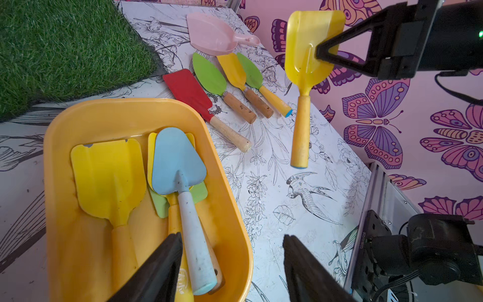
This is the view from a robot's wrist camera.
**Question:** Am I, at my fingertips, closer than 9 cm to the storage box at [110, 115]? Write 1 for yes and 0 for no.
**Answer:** 0

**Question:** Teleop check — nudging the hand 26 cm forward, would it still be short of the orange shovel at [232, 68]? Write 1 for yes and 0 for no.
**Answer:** 1

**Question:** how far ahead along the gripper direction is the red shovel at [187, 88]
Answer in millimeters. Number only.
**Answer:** 273

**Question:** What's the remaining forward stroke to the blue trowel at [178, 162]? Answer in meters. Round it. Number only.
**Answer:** 0.14

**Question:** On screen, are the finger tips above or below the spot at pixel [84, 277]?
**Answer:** above

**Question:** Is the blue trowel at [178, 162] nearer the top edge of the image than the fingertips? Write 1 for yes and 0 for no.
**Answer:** 1

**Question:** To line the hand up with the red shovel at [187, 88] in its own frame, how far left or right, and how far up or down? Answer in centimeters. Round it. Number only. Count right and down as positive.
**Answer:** -9, -4

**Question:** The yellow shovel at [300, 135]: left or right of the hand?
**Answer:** right

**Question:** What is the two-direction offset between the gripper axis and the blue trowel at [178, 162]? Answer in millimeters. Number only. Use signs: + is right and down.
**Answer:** -78, 36

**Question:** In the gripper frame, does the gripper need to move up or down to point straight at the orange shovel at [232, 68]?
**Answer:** up

